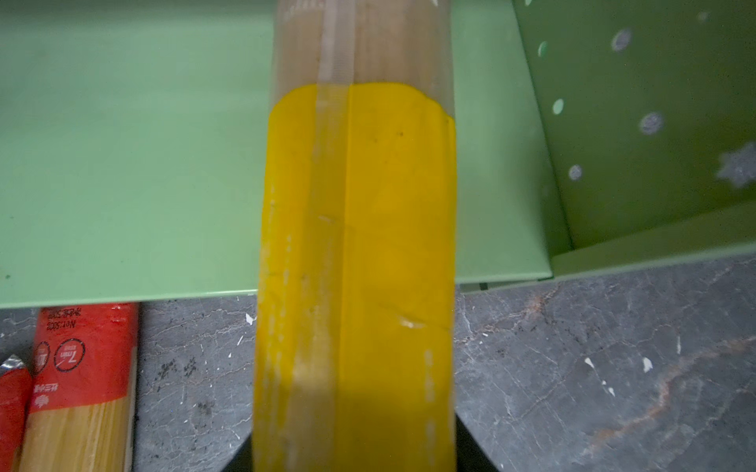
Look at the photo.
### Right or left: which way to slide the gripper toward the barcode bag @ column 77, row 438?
Left

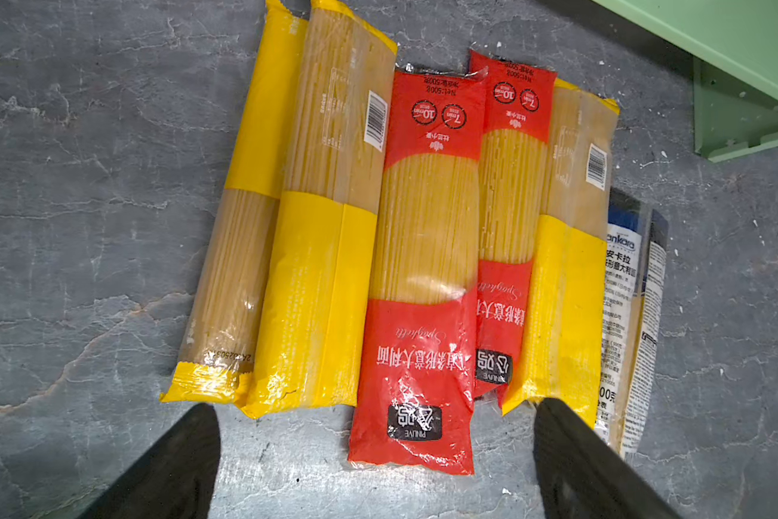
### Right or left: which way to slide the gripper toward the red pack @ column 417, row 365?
Right

